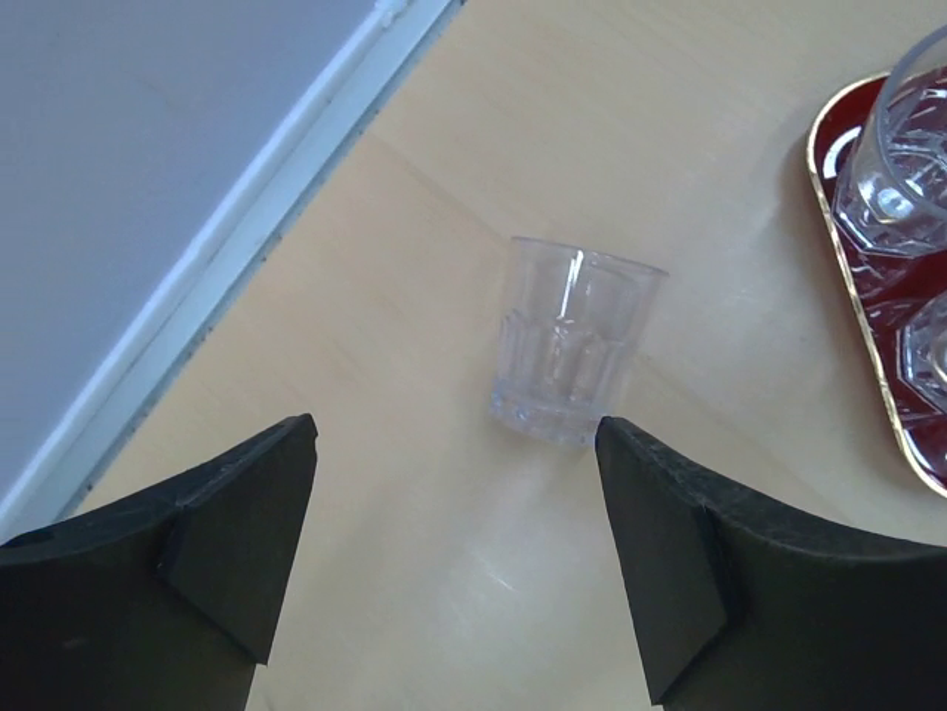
sideways move needed to align with the red tray at (x=890, y=288)?
=> 16.3 cm right
How far does the camera sit from the red tray at (x=890, y=288)?
=> 21.8 cm
